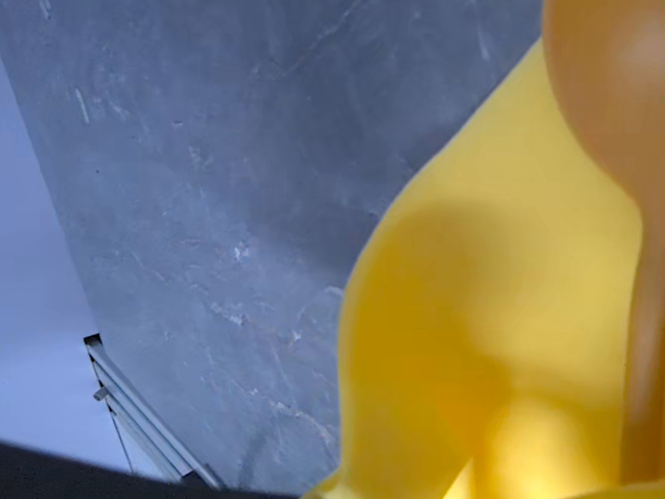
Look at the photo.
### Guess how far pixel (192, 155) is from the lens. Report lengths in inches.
9.7 in

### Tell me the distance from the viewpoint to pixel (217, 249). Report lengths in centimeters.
25.7 cm

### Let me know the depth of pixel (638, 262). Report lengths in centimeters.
8.0 cm

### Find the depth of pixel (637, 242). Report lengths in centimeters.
8.2 cm

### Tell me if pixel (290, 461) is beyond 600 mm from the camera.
nope

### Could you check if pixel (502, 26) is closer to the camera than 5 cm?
nope

